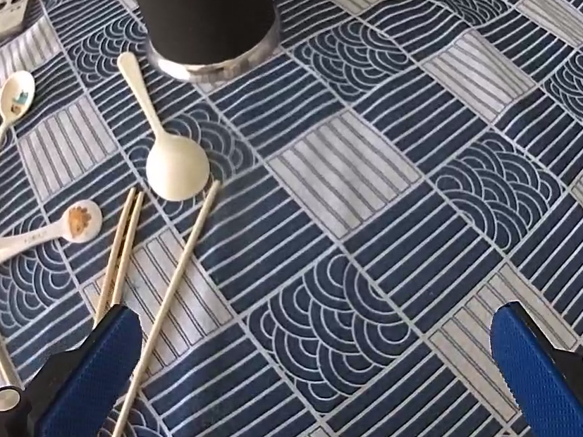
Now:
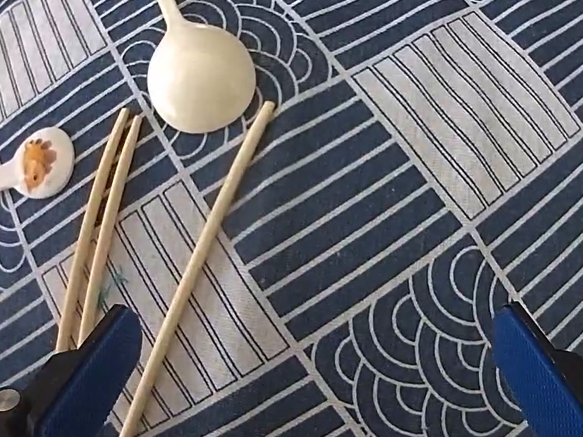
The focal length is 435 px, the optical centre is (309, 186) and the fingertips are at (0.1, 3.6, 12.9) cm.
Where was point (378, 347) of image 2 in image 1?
[286, 316]
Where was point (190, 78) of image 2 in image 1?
[171, 169]
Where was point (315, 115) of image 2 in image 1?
[245, 187]
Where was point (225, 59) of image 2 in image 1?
[191, 157]
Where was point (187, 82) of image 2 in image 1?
[169, 171]
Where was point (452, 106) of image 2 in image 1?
[328, 174]
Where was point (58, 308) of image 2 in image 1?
[94, 308]
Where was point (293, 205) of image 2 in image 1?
[233, 238]
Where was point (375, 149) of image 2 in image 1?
[280, 204]
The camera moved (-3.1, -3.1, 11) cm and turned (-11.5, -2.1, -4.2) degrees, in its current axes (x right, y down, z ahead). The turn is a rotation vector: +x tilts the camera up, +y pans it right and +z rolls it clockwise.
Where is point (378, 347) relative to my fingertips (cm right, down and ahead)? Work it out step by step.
Same point in image 1: (286, 316)
Lens distortion: small
Without the rotation = (286, 316) rotated by (11.5, 2.1, 4.2) degrees = (297, 224)
Parallax in y = 224 - 347 = -123 px
Pixels from centre = 224 - 186 = 38 px
Depth = (focal length * move down - pixels from centre * move ahead) / parallax = (435 * (-3.1) - 38 * 11) / (-123) = (-1348.5 - 418) / (-123) = -1766.5 / (-123) = 14.4 cm
Right of the camera ~ 2.4 cm
Down from the camera ~ 5.7 cm
Offset = (right, down, depth) - fingertips = (2.4, 5.7, 14.4) - (0.1, 3.6, 12.9) = (2.3, 2.1, 1.5) cm
If I closed now, would that point be between the fingertips? no
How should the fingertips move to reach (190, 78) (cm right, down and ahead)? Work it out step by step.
Same point in image 1: (171, 169)
Lens distortion: small
Without the rotation = (171, 169) rotated by (11.5, 2.1, 4.2) degrees = (189, 71)
Parallax in y = 71 - 78 = -7 px, too small to triangulate
Depth ~ 15.5 cm
Right of the camera ~ -4.4 cm
Down from the camera ~ -4.0 cm
Offset = (right, down, depth) - fingertips = (-4.4, -4.0, 15.5) - (0.1, 3.6, 12.9) = (-4.5, -7.6, 2.6) cm
If I closed now, would that point be between the fingertips? no
